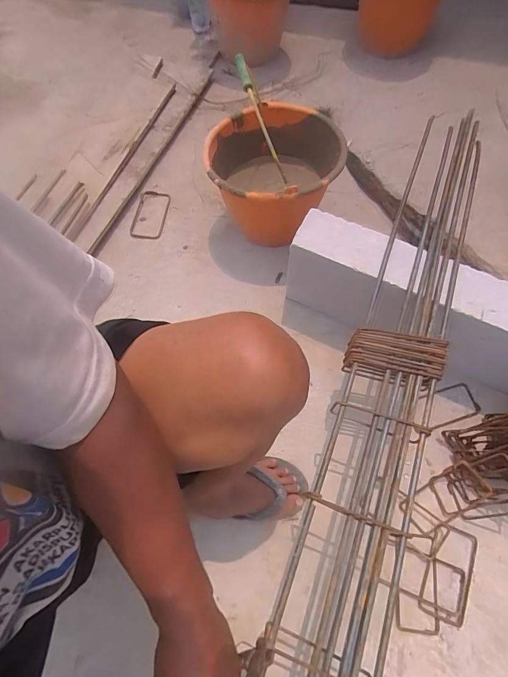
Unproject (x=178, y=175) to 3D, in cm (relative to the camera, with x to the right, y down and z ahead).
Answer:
(-24.1, -51.7, 114.7)

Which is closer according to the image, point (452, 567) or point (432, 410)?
point (452, 567)

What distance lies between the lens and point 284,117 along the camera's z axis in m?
0.95

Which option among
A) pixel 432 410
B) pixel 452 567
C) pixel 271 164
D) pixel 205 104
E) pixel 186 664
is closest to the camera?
pixel 186 664

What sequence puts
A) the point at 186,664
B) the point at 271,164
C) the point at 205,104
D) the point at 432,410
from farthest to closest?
the point at 205,104 → the point at 271,164 → the point at 432,410 → the point at 186,664

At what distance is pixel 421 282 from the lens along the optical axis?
2.190 ft

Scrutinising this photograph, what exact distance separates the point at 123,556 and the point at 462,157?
967 mm

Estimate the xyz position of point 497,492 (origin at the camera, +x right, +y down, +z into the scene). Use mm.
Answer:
(458, 289, 679)

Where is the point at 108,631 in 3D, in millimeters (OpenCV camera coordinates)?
(-261, 526, 649)

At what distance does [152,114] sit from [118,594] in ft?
4.40

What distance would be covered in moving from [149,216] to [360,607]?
1.03 meters

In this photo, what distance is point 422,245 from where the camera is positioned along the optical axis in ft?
2.30

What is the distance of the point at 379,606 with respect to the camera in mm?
644

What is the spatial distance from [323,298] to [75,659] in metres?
0.83

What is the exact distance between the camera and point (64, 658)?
63.3 centimetres

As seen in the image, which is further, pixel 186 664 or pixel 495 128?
pixel 495 128

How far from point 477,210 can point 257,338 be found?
97.7 centimetres

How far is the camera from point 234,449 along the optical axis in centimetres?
33.7

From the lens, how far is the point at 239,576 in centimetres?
67.7

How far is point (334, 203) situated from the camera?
1.06m

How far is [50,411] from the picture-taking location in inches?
9.18

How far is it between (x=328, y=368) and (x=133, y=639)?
0.64m

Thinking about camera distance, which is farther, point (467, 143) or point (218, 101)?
point (218, 101)
